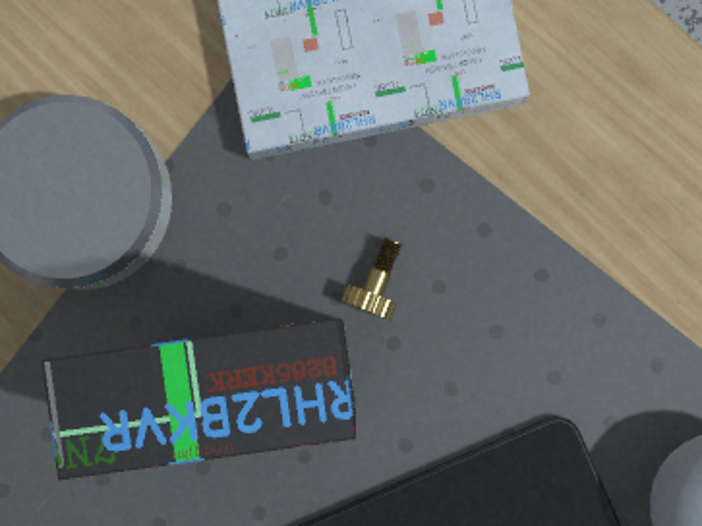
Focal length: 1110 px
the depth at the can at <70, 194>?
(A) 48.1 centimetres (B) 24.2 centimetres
(A) 48.1 centimetres
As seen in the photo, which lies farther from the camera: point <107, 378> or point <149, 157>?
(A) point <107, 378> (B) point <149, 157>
(B) point <149, 157>
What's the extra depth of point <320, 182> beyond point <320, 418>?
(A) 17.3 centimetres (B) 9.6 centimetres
(A) 17.3 centimetres
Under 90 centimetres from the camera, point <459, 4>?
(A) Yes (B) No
(A) Yes
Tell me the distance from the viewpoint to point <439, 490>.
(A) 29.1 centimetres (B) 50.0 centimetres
(B) 50.0 centimetres
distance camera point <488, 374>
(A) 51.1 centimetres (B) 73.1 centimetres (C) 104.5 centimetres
(A) 51.1 centimetres
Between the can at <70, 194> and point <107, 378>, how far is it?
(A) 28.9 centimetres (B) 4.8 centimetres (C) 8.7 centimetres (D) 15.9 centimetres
(D) 15.9 centimetres
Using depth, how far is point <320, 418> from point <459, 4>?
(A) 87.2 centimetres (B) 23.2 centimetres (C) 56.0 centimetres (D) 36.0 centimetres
(B) 23.2 centimetres
